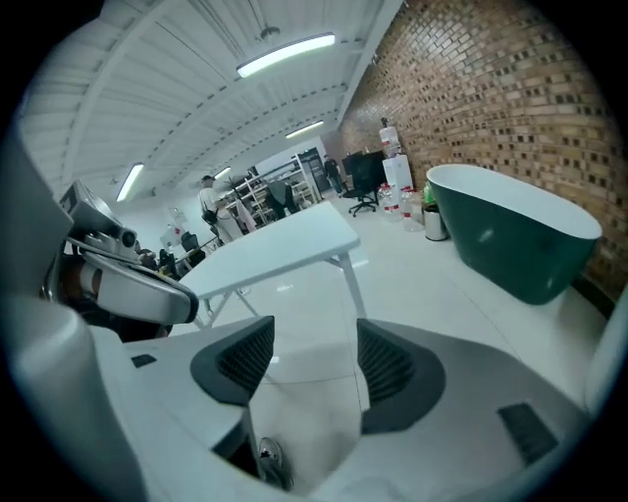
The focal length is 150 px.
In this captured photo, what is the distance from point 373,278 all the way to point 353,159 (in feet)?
8.497

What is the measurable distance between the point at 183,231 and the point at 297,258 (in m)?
4.609

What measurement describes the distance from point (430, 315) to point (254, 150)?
588.3 cm

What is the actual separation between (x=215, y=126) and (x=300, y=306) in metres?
3.712

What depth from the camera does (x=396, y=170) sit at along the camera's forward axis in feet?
5.810

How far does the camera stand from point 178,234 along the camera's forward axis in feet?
9.586

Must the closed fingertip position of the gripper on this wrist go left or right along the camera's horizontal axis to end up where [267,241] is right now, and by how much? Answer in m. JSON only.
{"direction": "left", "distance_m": 0.169}

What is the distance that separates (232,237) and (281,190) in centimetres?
127.1

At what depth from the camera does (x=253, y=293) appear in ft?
5.285

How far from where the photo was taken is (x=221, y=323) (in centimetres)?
130.9

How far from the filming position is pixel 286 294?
138.5cm

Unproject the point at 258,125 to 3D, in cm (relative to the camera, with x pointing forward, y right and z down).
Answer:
(276.4, -135.8, -300.9)

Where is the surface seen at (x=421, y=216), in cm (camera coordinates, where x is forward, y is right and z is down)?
(141.3, 118.3, -38.3)

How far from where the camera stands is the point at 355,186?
2.722 meters

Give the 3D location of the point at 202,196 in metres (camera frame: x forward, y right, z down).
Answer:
(2.076, -1.926, -0.923)

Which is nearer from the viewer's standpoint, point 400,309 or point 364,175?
point 400,309

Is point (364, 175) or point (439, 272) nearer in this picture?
point (439, 272)

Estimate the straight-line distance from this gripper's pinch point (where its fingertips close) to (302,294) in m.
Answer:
1.248

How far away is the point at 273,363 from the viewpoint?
78.1 cm

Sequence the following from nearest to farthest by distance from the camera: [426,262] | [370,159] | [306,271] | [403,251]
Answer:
1. [426,262]
2. [403,251]
3. [306,271]
4. [370,159]

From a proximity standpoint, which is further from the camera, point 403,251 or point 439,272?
point 403,251

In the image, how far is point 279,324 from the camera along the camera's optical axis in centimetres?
107.3

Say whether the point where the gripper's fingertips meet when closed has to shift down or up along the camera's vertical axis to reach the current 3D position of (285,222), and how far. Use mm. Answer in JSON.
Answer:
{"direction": "up", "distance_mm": 195}

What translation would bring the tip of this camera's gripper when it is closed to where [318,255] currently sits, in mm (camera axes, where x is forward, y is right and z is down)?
(188, 13, -43)

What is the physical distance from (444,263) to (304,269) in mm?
1360

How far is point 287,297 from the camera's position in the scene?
1.338 metres

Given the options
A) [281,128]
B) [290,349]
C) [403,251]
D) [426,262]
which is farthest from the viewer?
[281,128]
